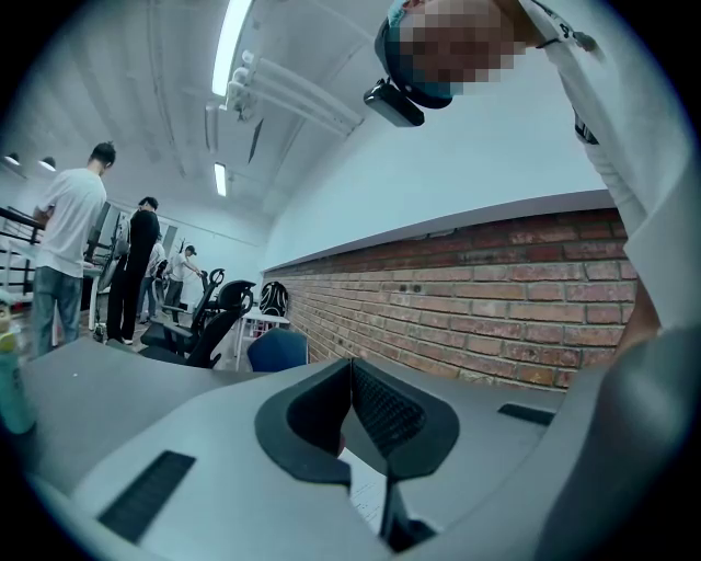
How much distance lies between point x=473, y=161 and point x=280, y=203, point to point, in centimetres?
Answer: 430
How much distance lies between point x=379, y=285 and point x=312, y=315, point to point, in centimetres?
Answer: 77
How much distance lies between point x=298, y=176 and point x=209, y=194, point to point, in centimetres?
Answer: 302
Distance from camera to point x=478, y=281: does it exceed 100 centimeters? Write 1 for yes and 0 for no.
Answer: 0
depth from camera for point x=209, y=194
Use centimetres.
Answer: 352
